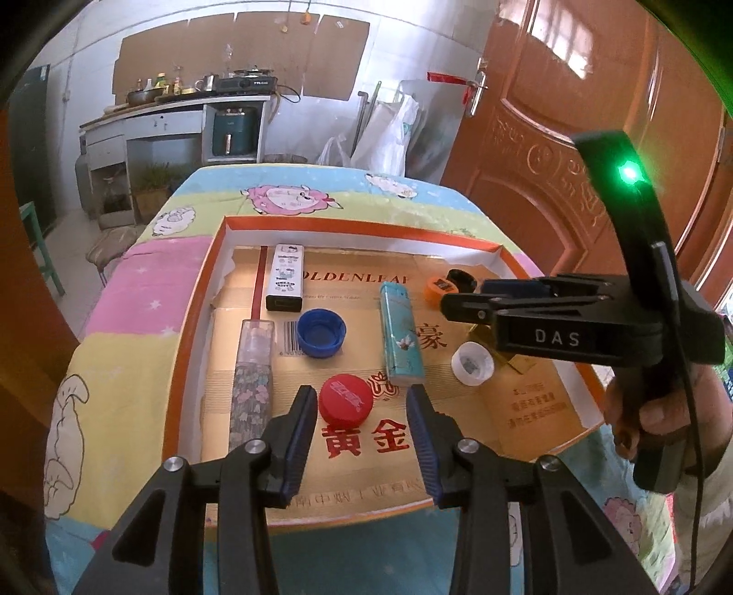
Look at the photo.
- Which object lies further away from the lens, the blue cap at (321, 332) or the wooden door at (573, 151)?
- the wooden door
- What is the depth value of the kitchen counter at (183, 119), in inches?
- Approximately 37.1 in.
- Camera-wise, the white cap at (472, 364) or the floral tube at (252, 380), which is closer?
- The floral tube is nearer the lens.
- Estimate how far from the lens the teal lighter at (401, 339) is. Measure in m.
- I'd say 0.180 m.
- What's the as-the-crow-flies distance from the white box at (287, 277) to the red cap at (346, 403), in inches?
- It comes to 4.0 in.
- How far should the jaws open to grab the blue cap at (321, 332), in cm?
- Best guess: 3.0 cm.
